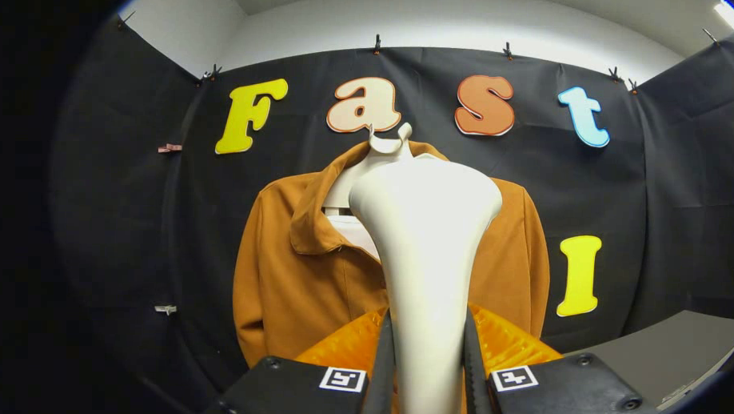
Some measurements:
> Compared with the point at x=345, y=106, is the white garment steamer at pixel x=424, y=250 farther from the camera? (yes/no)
no
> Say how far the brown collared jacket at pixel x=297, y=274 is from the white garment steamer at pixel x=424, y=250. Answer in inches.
9.4in
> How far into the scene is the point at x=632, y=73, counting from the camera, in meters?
0.640m
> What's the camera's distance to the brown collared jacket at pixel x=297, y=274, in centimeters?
31.1cm
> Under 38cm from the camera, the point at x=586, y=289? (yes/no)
no
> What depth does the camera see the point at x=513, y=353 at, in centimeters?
7.7cm
